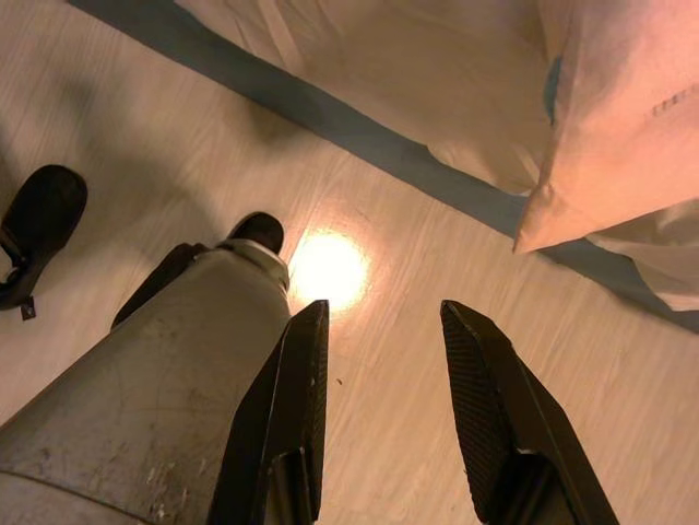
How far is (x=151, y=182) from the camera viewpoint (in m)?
0.578

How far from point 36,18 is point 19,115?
117 millimetres

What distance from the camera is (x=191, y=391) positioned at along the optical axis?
11.4cm

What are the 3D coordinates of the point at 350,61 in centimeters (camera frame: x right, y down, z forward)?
(-0.1, -13.0, 28.9)

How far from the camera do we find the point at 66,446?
9.0cm

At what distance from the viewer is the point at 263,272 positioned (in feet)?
0.802

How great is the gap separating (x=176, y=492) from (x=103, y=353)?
0.145ft

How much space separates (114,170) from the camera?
56.9cm

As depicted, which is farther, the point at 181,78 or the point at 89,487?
the point at 181,78

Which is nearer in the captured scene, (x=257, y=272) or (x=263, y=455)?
(x=263, y=455)

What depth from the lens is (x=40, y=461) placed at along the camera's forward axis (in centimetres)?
8.6

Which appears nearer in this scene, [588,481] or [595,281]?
[588,481]

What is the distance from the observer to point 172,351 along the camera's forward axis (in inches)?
4.86

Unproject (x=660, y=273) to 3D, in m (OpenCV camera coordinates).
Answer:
(0.293, 0.012, 0.422)

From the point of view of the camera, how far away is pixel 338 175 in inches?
24.78

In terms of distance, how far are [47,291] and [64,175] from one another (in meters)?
0.152

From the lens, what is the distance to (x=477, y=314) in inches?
3.89

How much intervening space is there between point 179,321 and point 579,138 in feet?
0.424

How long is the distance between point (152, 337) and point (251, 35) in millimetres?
263

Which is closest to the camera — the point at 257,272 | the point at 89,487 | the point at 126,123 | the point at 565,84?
the point at 89,487

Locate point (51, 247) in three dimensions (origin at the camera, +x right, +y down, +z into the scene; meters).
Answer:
(-0.356, -0.016, 0.525)

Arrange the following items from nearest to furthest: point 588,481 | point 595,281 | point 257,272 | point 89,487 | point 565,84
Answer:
point 588,481 → point 89,487 → point 565,84 → point 257,272 → point 595,281

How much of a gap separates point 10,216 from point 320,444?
1.919 feet
